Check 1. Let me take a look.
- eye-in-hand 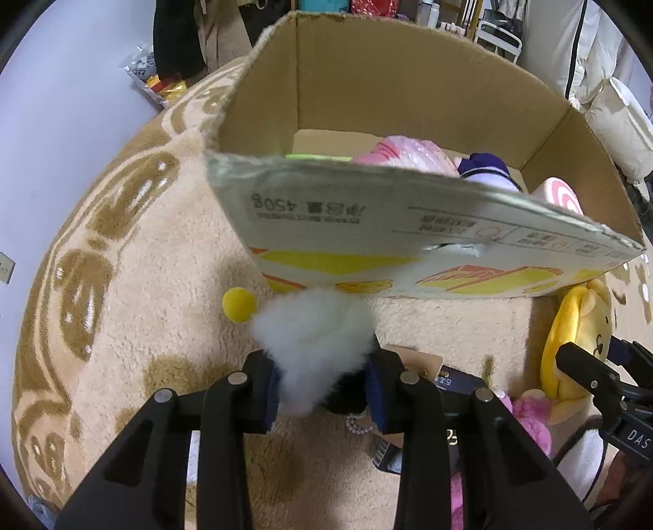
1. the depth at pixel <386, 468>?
Roughly 92 millimeters
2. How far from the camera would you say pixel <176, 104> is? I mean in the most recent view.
Roughly 275 millimeters
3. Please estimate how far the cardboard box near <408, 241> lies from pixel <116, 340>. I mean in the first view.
Roughly 189 millimeters
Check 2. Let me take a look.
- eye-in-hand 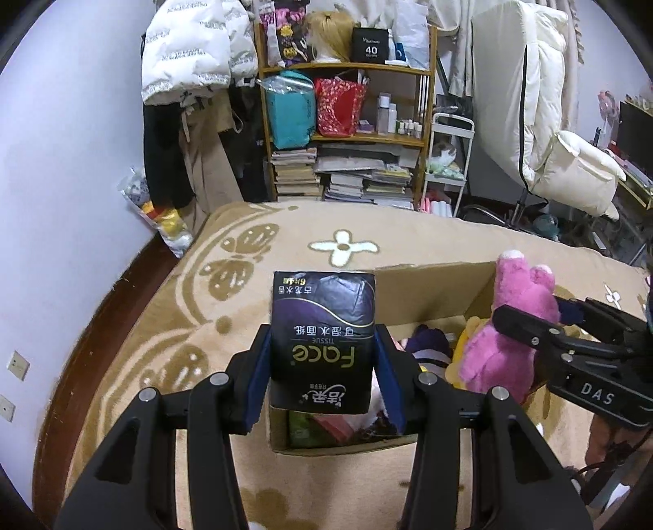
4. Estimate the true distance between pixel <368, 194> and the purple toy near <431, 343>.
Roughly 997 millimeters
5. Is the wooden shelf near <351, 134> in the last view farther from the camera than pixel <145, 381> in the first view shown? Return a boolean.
True
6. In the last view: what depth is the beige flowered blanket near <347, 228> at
Roughly 468 millimeters
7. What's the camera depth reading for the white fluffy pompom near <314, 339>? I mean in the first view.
Roughly 90 millimeters
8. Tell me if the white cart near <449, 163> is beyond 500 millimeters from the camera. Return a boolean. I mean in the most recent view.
True
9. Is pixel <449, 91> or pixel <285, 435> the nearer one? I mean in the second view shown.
Pixel <285, 435>
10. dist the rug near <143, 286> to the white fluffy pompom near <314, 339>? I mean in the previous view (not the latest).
Roughly 135 millimeters
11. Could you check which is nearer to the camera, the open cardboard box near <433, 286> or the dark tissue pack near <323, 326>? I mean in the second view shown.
The dark tissue pack
